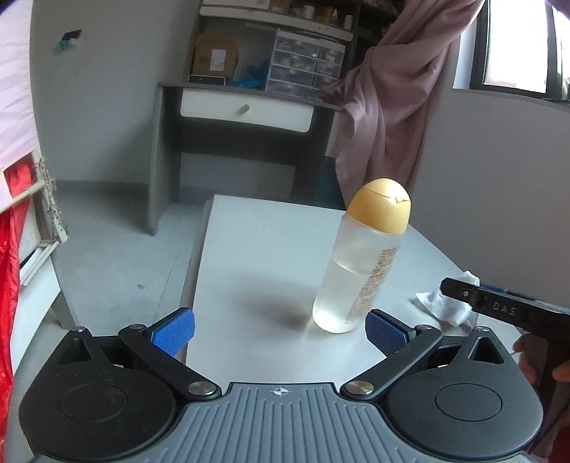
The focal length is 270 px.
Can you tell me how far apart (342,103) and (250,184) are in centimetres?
81.9

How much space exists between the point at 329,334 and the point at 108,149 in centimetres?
195.1

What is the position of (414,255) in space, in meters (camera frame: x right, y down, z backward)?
(0.216, 0.014, -0.402)

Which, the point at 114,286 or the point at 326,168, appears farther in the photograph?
the point at 326,168

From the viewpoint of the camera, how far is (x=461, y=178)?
31.99 inches

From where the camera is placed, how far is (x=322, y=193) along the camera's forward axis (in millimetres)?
1230

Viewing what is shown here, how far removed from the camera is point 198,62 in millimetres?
1188

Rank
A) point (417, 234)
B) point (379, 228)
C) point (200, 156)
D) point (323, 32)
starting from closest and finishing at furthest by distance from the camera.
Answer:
point (379, 228)
point (417, 234)
point (323, 32)
point (200, 156)

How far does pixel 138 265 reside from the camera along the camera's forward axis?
1063 millimetres

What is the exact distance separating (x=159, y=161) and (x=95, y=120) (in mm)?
917

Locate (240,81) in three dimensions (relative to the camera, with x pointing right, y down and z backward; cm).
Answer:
(-24.5, -96.6, -131.8)

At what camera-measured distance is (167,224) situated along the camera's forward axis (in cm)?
143.0

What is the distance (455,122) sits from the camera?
2.684 feet

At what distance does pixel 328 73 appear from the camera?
120.8 centimetres

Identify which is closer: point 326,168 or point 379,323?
point 379,323

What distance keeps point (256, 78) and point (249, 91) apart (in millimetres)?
426

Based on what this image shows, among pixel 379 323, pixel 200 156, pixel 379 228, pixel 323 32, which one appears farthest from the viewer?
pixel 200 156

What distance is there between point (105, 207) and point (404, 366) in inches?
73.17

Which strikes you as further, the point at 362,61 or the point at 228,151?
the point at 228,151

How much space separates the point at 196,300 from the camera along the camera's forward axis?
22.6 centimetres

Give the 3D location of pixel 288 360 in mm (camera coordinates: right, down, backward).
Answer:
(4, 84, -186)

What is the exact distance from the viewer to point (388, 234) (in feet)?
0.571

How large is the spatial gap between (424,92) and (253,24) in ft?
3.208
